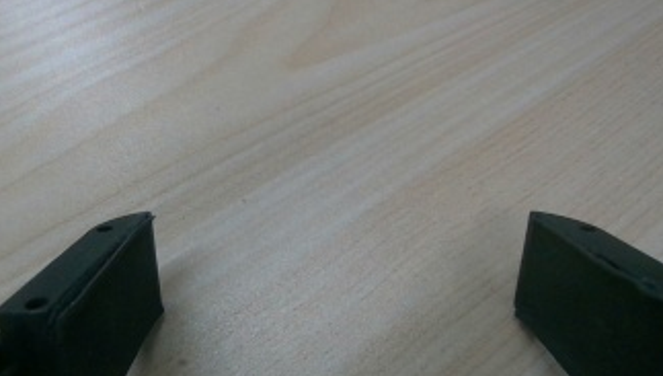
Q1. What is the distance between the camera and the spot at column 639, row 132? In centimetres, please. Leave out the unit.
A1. 13.8

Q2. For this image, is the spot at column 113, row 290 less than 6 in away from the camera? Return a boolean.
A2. true

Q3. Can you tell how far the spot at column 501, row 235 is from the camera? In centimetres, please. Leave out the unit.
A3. 11.7

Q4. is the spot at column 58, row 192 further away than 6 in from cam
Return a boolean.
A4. false

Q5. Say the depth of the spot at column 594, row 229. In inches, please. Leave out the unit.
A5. 3.2

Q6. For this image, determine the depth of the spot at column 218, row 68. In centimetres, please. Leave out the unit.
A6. 13.9

